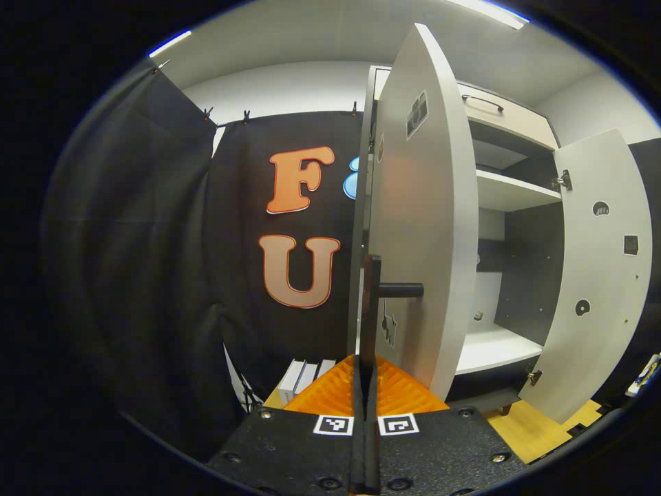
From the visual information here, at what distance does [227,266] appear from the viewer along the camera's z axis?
0.28 metres

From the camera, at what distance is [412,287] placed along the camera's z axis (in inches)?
3.64

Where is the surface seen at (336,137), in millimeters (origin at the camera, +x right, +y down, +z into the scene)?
(2, -183, 286)

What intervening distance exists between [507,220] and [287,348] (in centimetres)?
33.8

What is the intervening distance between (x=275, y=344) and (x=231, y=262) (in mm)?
141

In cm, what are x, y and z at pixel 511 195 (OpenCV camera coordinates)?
(14.4, -5.0, 12.9)

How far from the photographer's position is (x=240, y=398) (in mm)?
287

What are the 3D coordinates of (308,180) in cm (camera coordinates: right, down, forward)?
(-3.1, -10.1, 28.0)

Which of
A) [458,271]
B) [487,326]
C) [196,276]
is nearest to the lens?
[458,271]

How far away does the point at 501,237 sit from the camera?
19.3 cm

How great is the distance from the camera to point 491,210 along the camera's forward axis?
192 mm

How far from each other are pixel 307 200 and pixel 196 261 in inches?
7.05

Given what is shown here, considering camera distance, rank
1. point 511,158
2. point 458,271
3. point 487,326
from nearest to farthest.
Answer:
point 458,271
point 511,158
point 487,326

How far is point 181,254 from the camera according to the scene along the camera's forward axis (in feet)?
0.80

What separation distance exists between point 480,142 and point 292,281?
0.893ft

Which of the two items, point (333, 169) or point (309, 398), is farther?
point (333, 169)

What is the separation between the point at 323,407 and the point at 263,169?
30.9 cm

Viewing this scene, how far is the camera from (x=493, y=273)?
19.4cm

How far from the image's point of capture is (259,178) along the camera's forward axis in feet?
0.94

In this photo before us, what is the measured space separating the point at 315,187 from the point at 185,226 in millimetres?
188

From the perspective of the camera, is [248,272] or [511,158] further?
[248,272]

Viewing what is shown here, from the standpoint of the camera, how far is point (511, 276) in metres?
0.17
